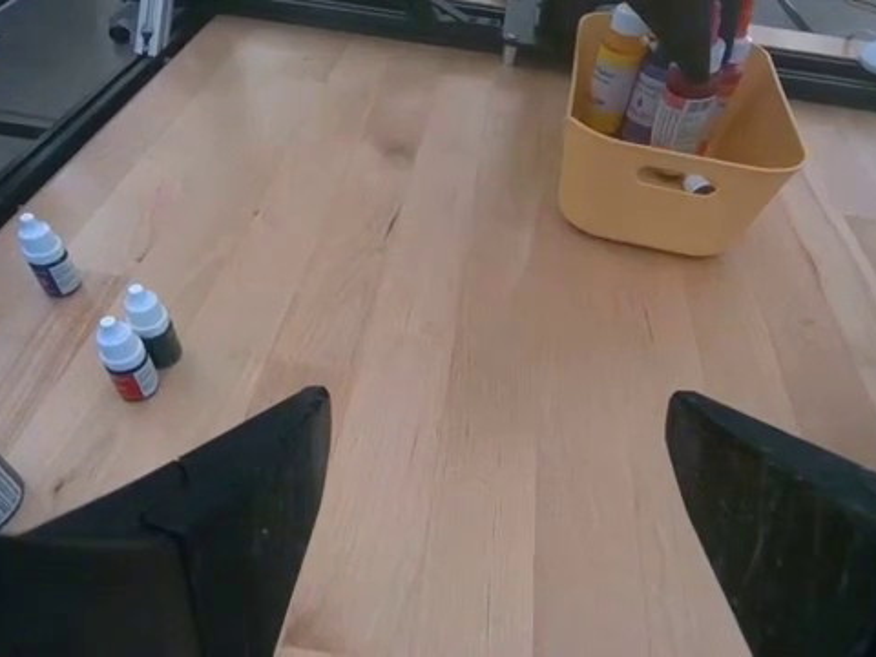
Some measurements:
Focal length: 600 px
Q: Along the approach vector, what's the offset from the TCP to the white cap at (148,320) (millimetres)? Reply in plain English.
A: The along-axis distance from the fingertips to the white cap at (148,320) works out to 158 millimetres.
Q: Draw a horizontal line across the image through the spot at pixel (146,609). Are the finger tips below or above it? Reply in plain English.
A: In the image, the finger tips are above the spot at pixel (146,609).
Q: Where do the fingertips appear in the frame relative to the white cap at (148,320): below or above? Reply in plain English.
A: The fingertips appear below the white cap at (148,320) in the frame.
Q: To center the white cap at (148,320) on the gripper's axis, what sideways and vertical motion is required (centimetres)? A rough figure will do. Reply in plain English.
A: In the gripper's frame, pointing the fingers straight at the white cap at (148,320) calls for a shift of 15 centimetres left and 4 centimetres down.
